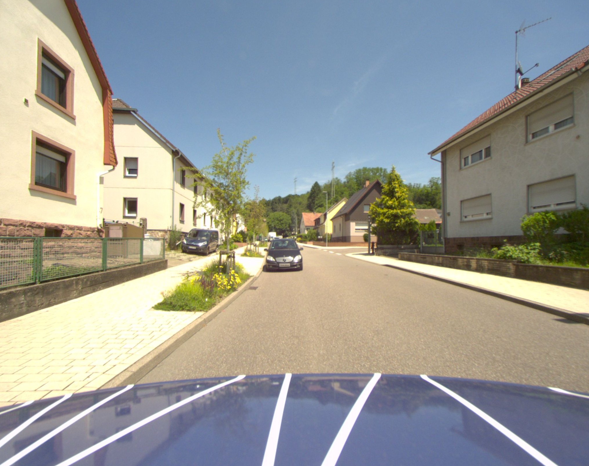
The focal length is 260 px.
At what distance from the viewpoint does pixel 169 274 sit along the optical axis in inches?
408

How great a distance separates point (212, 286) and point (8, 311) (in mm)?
3790

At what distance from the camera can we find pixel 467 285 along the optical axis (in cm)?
822

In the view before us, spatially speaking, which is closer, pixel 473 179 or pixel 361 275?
pixel 361 275

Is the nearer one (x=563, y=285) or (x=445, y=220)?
(x=563, y=285)

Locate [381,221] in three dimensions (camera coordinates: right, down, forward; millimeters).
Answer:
(6414, -832, 19759)

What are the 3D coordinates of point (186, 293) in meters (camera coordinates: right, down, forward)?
(-2.45, 1.37, 5.83)

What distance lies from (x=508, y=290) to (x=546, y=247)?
314cm

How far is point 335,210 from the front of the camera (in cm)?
5998

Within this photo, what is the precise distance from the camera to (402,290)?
827 centimetres

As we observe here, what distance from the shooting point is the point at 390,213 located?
19.8 metres

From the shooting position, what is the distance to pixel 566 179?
407 inches

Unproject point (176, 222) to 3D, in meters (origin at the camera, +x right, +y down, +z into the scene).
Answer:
(-8.77, -0.75, 19.32)

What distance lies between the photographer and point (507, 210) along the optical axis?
12800 millimetres

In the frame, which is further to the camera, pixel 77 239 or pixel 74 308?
pixel 77 239

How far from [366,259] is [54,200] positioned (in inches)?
657

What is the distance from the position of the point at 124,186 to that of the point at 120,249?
12629 millimetres

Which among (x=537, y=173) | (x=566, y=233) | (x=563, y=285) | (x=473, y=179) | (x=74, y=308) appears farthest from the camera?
(x=473, y=179)

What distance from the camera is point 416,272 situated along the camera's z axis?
11.3 m

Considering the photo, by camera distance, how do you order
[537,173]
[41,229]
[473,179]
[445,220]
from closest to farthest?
[41,229] < [537,173] < [473,179] < [445,220]

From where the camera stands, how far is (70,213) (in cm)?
913

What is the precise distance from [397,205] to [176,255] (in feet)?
53.0

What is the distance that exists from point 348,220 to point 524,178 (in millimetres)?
29645
